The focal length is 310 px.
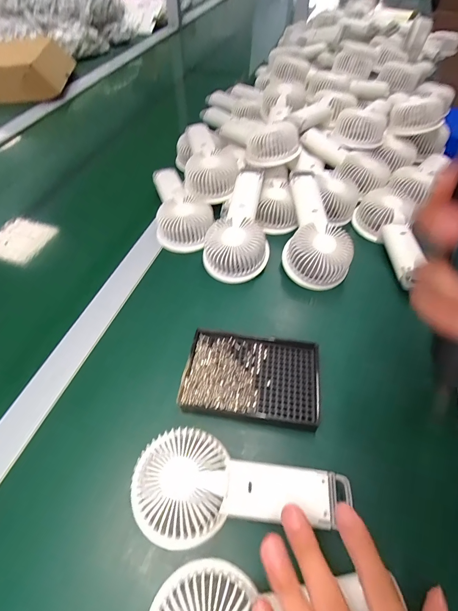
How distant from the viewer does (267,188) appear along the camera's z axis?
1.593 ft

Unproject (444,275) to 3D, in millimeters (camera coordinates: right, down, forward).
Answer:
(129, -18, 188)

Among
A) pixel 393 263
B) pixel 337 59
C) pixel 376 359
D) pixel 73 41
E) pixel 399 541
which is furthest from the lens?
pixel 73 41

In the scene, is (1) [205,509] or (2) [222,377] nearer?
(1) [205,509]

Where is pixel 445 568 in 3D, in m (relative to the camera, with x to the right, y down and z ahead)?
(0.188, 0.227, 0.271)

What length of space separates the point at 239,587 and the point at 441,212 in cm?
29.4

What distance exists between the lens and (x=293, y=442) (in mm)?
345

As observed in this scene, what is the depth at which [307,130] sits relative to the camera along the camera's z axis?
549 millimetres

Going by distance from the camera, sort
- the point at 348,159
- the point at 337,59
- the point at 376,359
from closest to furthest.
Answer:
the point at 376,359 < the point at 348,159 < the point at 337,59

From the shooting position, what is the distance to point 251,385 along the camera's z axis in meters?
0.326

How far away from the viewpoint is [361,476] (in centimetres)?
32.4

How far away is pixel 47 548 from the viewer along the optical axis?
0.528m

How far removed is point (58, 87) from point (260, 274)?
714mm

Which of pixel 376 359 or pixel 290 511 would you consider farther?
pixel 376 359

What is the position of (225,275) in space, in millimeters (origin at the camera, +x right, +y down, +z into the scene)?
(-5, -40, 424)

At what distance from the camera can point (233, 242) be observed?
407 mm

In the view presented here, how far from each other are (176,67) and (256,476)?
1.344 m

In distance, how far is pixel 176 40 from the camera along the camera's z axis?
44.27 inches

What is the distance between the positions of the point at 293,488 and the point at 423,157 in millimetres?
633

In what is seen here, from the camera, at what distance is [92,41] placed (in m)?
0.873

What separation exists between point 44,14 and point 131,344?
0.949 metres

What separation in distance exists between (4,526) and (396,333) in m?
0.673

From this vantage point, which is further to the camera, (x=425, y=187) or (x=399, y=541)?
(x=425, y=187)
